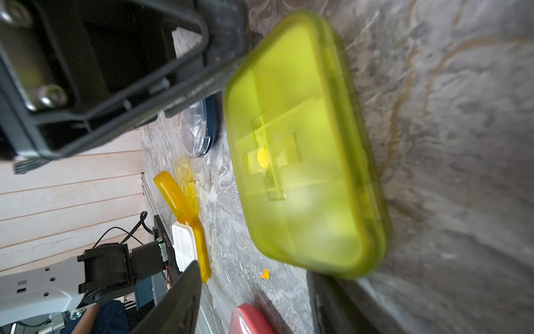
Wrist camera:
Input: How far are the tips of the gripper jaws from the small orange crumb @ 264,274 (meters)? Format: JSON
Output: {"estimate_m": 0.054}
